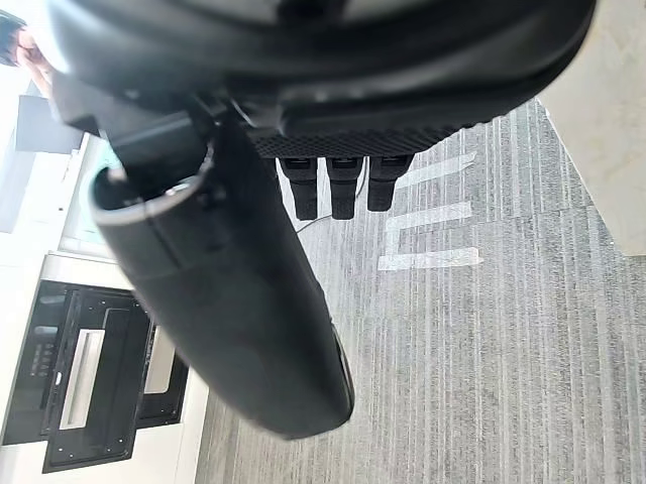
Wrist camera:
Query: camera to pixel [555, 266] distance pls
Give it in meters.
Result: roughly 0.636 meters
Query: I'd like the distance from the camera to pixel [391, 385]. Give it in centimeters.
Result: roughly 85.6 centimeters
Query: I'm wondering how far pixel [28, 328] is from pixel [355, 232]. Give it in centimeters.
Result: roughly 129.2 centimeters
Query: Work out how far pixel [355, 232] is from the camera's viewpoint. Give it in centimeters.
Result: roughly 109.1 centimeters
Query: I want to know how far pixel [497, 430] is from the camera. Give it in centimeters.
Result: roughly 65.1 centimeters
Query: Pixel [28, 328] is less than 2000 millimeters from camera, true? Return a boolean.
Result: true
